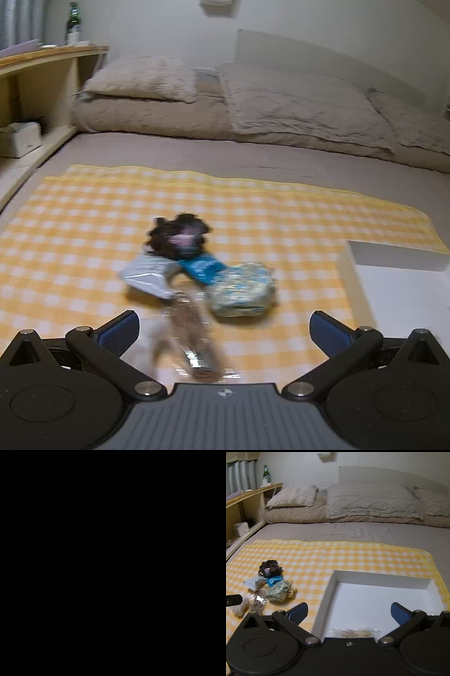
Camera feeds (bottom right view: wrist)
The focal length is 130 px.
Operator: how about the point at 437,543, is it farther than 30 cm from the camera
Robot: Yes.
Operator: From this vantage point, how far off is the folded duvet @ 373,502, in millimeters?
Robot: Somewhere near 786 mm.
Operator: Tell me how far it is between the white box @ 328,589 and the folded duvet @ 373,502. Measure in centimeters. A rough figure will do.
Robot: I get 72 cm.
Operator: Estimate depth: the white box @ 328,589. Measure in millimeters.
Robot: Maybe 340 mm.
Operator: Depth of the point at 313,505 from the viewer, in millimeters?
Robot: 856 mm from the camera.
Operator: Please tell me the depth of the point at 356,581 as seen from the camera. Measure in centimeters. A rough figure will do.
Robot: Roughly 39 cm from the viewpoint.
